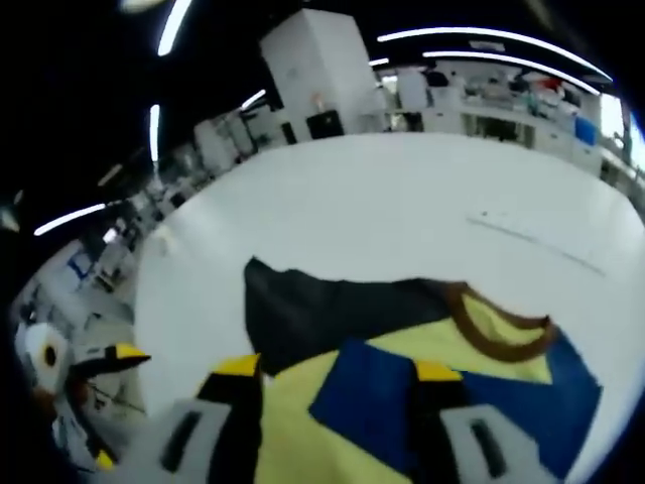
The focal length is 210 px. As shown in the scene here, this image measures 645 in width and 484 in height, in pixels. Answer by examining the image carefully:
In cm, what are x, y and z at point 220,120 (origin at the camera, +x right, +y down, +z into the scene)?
(-272.1, -341.0, 385.4)

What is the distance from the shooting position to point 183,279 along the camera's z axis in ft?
1.353

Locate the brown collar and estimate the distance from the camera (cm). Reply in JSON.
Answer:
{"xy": [499, 338], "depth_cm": 14.7}

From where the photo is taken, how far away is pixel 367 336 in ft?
0.654

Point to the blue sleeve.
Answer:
(552,411)

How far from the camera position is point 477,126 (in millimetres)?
1698

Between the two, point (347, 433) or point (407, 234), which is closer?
point (347, 433)

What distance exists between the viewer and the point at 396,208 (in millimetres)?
361

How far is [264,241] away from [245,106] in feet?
17.721

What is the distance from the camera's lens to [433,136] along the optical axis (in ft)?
2.168

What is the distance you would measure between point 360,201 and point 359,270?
0.190 meters

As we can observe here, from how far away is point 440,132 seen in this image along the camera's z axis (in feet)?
5.244

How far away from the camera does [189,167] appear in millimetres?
3864

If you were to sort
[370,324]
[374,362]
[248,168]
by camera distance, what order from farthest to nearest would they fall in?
[248,168] → [370,324] → [374,362]

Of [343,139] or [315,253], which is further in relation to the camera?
[343,139]

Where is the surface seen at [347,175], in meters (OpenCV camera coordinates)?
(0.043, -0.223, 0.536)

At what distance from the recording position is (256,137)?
14.513 ft

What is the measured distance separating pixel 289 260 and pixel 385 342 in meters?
0.206

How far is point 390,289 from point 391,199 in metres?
0.222
